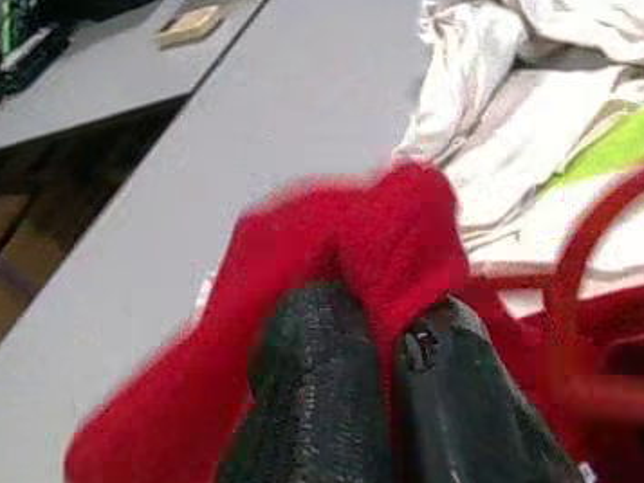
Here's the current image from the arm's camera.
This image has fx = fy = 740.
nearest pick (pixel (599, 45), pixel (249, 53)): pixel (599, 45)
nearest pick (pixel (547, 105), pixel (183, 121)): pixel (547, 105)
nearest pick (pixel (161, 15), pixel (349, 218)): pixel (349, 218)
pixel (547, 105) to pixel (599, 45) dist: 1.8in
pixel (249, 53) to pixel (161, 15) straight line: 13.8in
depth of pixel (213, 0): 39.8in
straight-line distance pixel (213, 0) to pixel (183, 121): 11.6in
